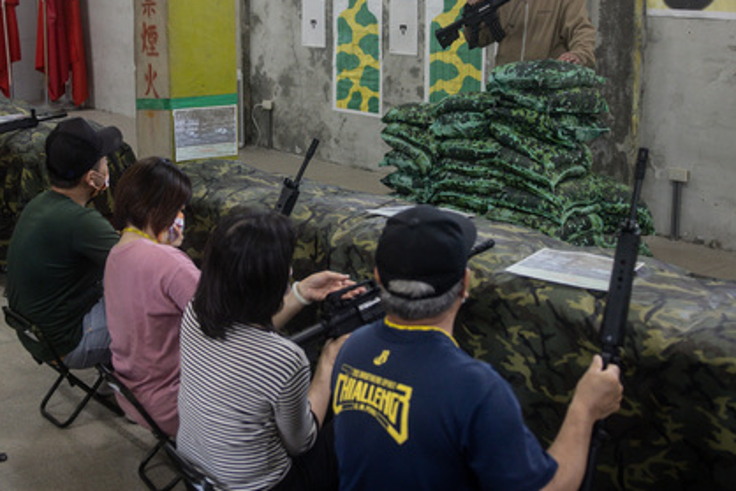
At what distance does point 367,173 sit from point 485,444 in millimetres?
6483

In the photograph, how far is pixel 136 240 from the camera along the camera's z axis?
333cm

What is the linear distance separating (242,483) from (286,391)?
274mm

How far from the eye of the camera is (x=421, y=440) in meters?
2.07

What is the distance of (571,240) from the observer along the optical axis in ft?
13.5

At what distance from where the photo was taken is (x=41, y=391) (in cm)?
458

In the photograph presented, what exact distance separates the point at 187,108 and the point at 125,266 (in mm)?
2181

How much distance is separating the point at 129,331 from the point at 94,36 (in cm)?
935

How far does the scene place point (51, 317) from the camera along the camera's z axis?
3918 mm

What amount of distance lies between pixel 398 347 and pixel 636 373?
0.78m

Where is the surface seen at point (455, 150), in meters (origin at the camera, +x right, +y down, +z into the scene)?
(0.37, -0.41, 4.42)

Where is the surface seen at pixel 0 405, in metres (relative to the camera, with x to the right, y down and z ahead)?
(-1.57, 0.69, 4.41)

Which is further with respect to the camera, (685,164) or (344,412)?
(685,164)

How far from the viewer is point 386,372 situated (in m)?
2.15

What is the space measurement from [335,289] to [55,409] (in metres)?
1.89

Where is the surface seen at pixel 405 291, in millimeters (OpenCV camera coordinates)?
(77, 94, 2156)

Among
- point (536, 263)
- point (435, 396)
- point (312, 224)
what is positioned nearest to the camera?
point (435, 396)

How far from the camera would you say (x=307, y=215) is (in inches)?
147

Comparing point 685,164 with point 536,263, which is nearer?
point 536,263

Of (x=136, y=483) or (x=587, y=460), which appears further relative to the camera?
(x=136, y=483)

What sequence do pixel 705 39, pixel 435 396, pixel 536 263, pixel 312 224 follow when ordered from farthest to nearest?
pixel 705 39 → pixel 312 224 → pixel 536 263 → pixel 435 396

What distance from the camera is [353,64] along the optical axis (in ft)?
27.8

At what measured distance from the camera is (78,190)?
3.87 m
